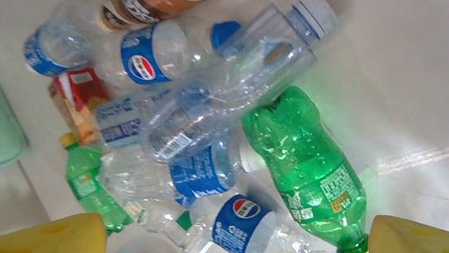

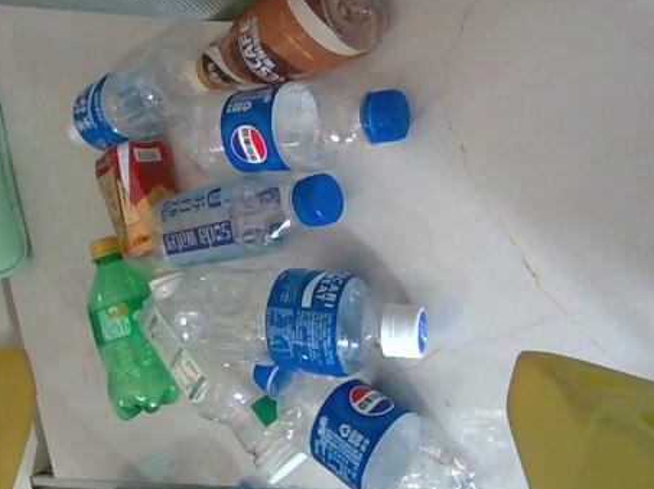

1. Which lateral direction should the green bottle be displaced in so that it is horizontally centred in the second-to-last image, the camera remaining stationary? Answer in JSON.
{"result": "left"}
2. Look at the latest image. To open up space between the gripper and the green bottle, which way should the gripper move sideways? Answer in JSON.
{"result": "right"}
